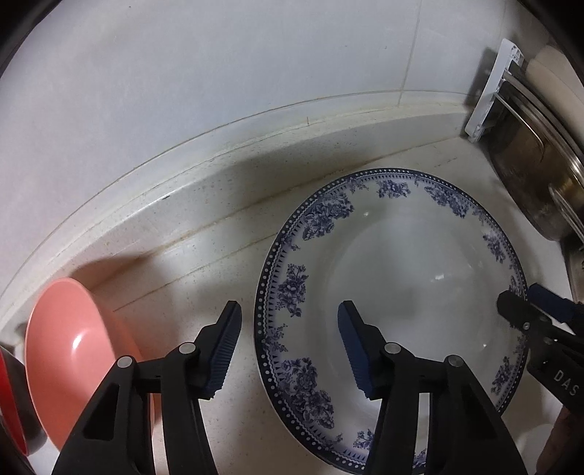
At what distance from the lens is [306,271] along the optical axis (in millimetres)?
117

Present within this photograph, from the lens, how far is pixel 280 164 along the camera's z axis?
0.136 meters

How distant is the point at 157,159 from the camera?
3.98 inches

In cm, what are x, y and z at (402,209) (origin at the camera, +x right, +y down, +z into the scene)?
(7.5, -2.7, 13.3)

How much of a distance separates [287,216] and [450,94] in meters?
0.219

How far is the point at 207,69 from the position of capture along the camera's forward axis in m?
0.076

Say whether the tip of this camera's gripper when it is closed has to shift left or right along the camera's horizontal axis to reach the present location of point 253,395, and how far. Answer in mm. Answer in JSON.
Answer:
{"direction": "left", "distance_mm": 18}

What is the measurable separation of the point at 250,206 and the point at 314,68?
0.099 m

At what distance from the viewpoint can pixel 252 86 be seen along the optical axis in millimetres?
95

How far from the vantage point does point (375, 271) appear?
12.2cm

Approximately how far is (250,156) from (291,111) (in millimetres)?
37

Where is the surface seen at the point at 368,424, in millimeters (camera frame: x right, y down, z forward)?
(41, 90, 84)

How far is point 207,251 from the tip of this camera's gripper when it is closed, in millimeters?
61

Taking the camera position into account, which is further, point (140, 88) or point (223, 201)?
point (223, 201)

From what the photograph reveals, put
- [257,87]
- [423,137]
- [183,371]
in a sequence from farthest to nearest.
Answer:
[423,137], [257,87], [183,371]

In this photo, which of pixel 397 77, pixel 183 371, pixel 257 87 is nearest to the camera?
pixel 183 371

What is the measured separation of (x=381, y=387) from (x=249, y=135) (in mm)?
137

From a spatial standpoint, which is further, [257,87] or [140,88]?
[257,87]

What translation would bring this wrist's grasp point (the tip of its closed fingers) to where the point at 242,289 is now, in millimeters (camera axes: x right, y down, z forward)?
(-26, -12, -8)

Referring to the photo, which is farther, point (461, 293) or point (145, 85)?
point (461, 293)

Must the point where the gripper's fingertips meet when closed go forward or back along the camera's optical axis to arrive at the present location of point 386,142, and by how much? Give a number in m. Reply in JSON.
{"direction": "forward", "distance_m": 0.029}

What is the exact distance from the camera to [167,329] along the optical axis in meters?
0.112

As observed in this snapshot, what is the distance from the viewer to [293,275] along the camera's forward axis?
11.4 cm

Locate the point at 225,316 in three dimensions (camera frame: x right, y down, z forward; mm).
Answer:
(-29, 31, 97)

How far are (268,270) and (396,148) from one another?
156 millimetres

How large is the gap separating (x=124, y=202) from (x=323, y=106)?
0.136m

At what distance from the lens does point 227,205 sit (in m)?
0.142
